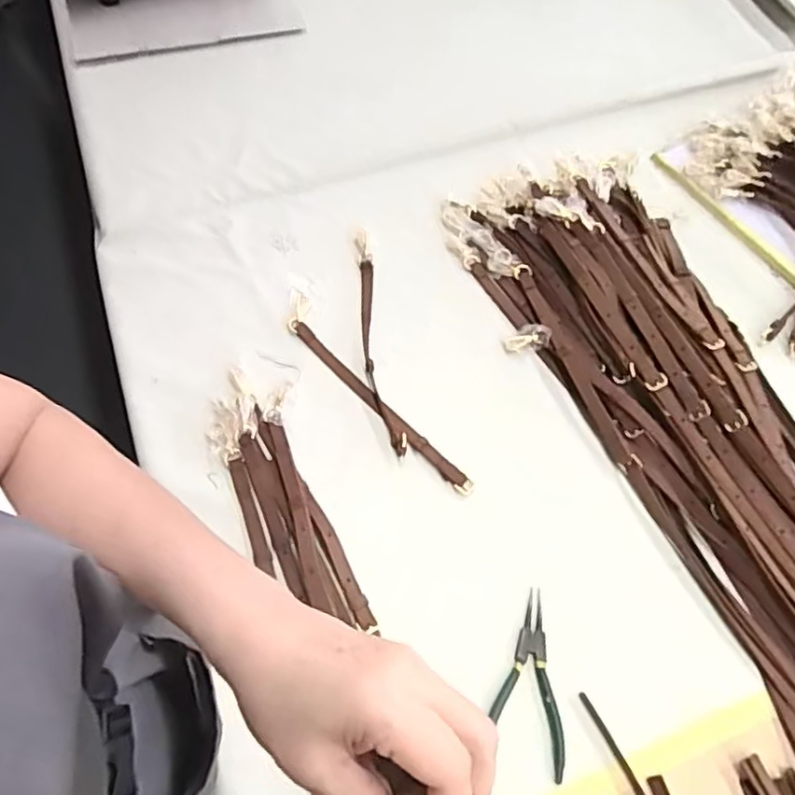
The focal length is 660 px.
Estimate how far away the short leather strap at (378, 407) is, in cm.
77.7
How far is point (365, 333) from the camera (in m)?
0.81
